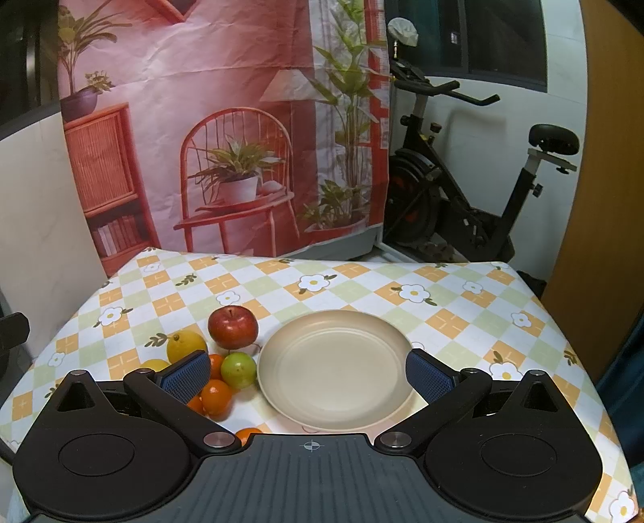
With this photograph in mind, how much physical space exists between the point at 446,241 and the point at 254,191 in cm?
91.8

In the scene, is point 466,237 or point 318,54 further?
point 466,237

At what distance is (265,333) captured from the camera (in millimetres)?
438

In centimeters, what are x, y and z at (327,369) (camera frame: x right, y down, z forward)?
(2.3, 11.2, 37.0)

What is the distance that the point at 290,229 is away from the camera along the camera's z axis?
3.859ft

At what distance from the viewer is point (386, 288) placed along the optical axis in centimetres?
52.0

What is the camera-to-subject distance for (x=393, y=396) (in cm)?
32.4

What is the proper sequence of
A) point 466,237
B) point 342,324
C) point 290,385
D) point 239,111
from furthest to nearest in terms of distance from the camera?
point 466,237 > point 239,111 > point 342,324 > point 290,385

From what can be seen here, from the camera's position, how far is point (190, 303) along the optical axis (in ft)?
1.655

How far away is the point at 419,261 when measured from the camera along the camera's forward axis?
143.5cm

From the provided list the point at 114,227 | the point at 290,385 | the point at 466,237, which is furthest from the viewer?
the point at 466,237

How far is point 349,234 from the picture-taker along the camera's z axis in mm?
1363

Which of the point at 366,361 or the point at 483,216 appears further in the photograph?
the point at 483,216

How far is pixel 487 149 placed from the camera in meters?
1.158

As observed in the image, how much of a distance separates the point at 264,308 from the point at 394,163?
1.160 metres

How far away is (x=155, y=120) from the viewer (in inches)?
27.90

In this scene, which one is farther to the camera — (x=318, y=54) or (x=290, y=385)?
(x=318, y=54)

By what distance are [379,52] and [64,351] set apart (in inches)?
56.73

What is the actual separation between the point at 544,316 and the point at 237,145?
0.965m

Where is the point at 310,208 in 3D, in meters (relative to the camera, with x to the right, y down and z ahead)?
(0.006, -0.293, 1.184)

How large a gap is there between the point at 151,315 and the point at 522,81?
1.683 metres

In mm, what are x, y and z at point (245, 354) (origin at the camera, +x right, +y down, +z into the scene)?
(-76, 88, 347)

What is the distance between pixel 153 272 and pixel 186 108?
1.726ft
